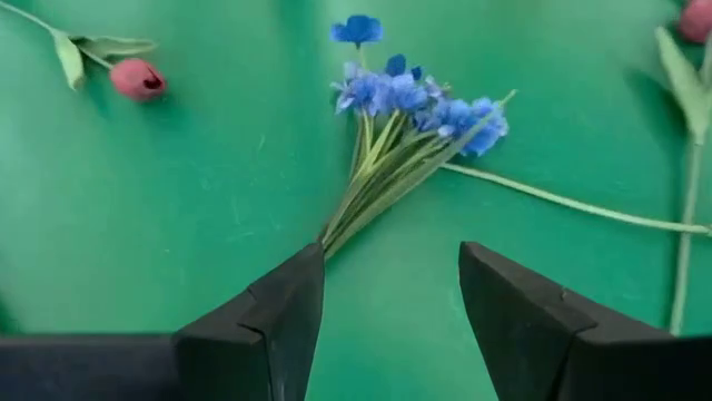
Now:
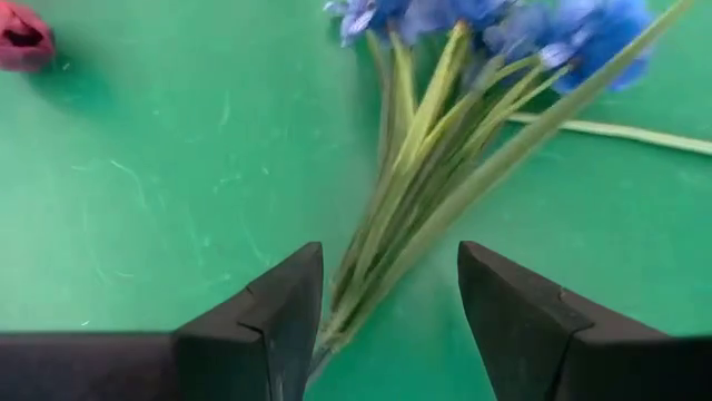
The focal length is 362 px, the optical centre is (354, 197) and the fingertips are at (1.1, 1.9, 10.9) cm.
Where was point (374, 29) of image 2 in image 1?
[356, 105]
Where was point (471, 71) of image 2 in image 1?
[406, 135]
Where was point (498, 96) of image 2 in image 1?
[417, 148]
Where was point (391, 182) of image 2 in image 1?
[352, 185]
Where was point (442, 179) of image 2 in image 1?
[379, 187]
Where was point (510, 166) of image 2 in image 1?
[415, 183]
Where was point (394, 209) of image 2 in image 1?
[350, 201]
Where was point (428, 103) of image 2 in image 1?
[379, 148]
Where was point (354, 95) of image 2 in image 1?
[340, 137]
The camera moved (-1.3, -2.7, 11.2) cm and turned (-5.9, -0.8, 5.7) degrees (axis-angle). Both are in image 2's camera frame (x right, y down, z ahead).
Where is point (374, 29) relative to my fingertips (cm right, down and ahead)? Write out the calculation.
In image 1: (356, 105)
Lens distortion: small
With the camera's turn undone = (356, 105) rotated by (5.9, 0.8, -5.7) degrees = (350, 64)
Disparity in y = 64 − 29 = 35 px
Pixels from centre = 64 − 197 = -133 px
Depth = (focal length × move down − pixels from centre × move ahead) / disparity = (362 × (-2.7) − (-133) × 11.2) / 35 = (-977.4 − (-1489.6)) / 35 = 512.2 / 35 = 14.6 cm
Right of the camera = (x − centre x) × depth / focal length = (374 − 354) × 14.6 / 362 = 0.8 cm
Down from the camera = (y − centre y) × depth / focal length = (29 − 197) × 14.6 / 362 = -6.8 cm
Offset = (right, down, depth) − fingertips = (0.8, -6.8, 14.6) − (1.1, 1.9, 10.9) = (-0.3, -8.7, 3.7) cm
Between the fingers? no
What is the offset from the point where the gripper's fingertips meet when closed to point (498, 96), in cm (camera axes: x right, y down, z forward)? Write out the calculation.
In image 1: (417, 148)
Lens distortion: small
With the camera's turn undone = (417, 148) rotated by (5.9, 0.8, -5.7) degrees = (416, 103)
Disparity in x = 416 − 498 = -82 px
Pixels from centre = 416 − 354 = 62 px
Depth = (focal length × move right − pixels from centre × move ahead) / disparity = (362 × (-1.3) − 62 × 11.2) / (-82) = (-470.6 − 694.4) / (-82) = -1165 / (-82) = 14.2 cm
Right of the camera = (x − centre x) × depth / focal length = (498 − 354) × 14.2 / 362 = 5.6 cm
Down from the camera = (y − centre y) × depth / focal length = (96 − 197) × 14.2 / 362 = -4.0 cm
Offset = (right, down, depth) − fingertips = (5.6, -4.0, 14.2) − (1.1, 1.9, 10.9) = (4.5, -5.9, 3.3) cm
Between the fingers? no
